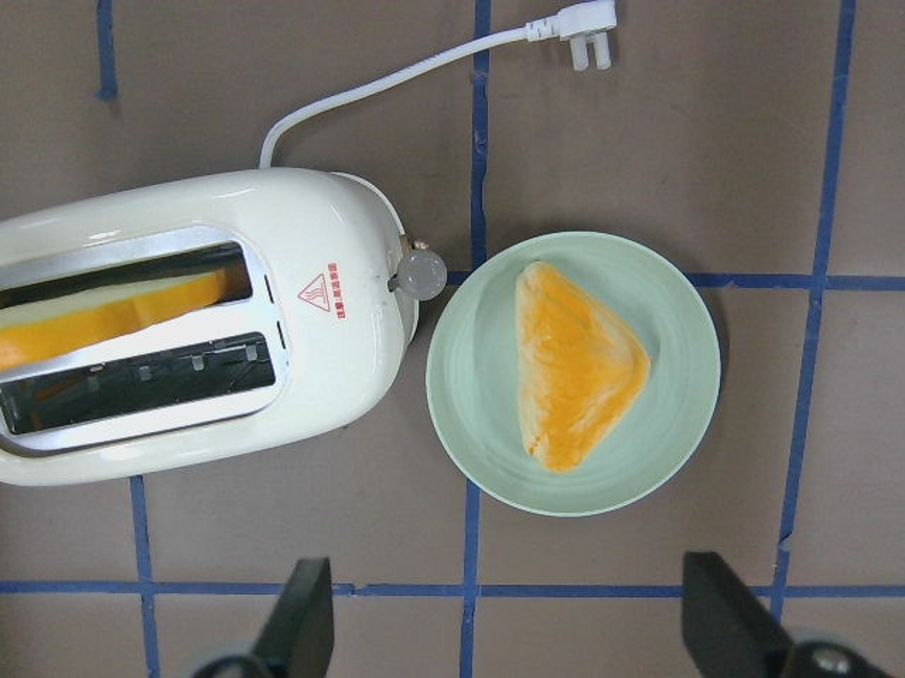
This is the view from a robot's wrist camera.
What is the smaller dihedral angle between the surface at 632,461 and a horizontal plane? 15 degrees
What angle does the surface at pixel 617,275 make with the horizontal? 15 degrees
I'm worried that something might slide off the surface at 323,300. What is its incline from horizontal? 2 degrees
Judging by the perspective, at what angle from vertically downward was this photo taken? 11 degrees
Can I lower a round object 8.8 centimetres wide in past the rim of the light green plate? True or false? true
